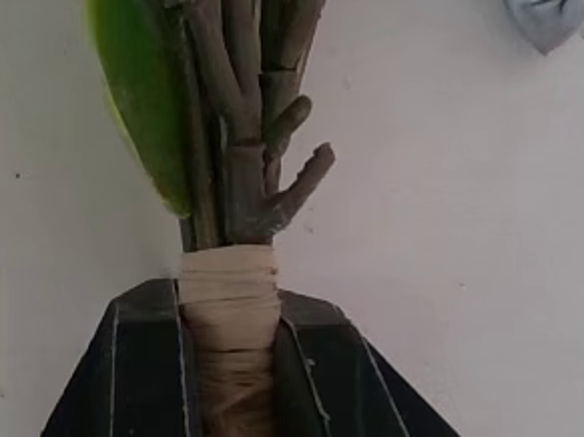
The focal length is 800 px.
The z-distance from the camera to the point at <318, 351> is 3.1 in.
The point at <364, 385> has a depth from the camera of 3.0 in.
The bushy bouquet near <231, 137> appears at a camera distance of 3.5 in.
Measured from the camera, the point at <285, 421> is 3.1 in away.
In camera coordinates, the point at <544, 71> has a depth of 5.2 in.
Seen from the camera, the point at <418, 433> lies at a depth of 2.8 in.
The photo places the point at <253, 317> at a depth of 3.4 in.
